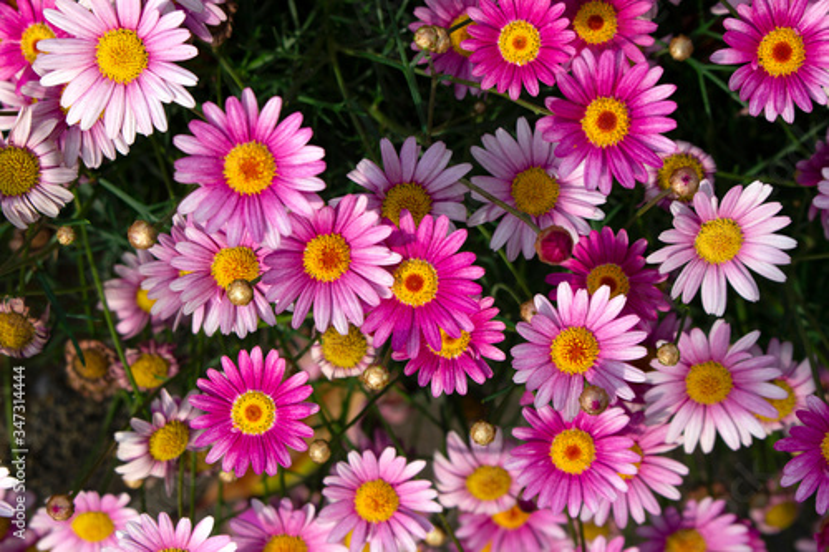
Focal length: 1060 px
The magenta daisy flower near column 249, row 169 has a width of 4 cm.
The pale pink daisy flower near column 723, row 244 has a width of 4 cm.
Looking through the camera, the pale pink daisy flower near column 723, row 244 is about 32 cm away.
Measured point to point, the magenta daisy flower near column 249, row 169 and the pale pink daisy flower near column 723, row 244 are 14 cm apart.
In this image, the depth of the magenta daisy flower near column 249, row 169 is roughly 30 cm.
